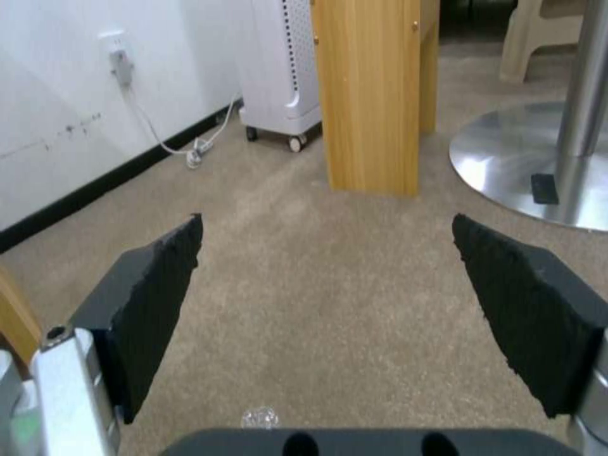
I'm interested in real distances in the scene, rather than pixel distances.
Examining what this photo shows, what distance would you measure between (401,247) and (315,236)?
7.72 inches

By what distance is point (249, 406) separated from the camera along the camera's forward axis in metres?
0.468

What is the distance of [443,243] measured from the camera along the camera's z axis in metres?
0.629

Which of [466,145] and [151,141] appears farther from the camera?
[151,141]

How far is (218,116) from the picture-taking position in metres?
1.516

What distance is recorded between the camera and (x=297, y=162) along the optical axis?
1.038 meters

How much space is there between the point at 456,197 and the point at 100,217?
108.8 centimetres

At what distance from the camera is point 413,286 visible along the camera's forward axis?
565mm

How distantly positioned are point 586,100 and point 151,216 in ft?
3.795

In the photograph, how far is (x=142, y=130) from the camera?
4.053ft

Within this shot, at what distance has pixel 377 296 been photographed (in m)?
0.567

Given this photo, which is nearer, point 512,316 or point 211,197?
point 512,316

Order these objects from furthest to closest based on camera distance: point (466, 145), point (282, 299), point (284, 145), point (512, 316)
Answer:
point (284, 145)
point (466, 145)
point (282, 299)
point (512, 316)

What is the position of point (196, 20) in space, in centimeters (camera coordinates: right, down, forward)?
(-48.0, -68.8, 134.6)

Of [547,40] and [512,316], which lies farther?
[547,40]

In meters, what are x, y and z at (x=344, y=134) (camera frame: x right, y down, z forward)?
(0.100, -0.179, 0.778)

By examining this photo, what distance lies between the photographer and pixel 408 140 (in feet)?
2.324

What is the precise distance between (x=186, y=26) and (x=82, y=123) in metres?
0.522

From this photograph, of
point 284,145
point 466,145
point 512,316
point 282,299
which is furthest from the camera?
point 284,145

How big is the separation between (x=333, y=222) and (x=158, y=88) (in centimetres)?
94.3

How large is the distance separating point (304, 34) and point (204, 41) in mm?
641

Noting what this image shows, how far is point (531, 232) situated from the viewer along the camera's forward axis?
1.959ft

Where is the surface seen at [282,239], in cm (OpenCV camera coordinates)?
(-5.4, 1.8, 74.7)
